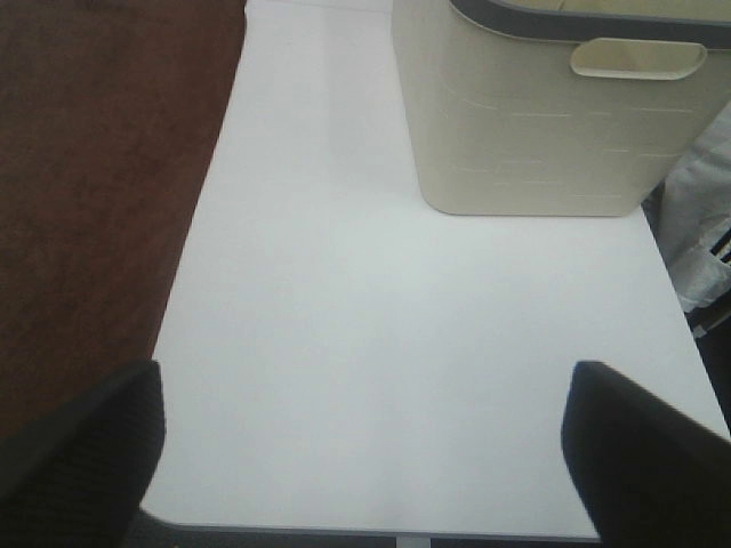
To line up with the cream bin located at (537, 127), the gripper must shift right.
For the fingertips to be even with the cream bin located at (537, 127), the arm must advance 327 mm.
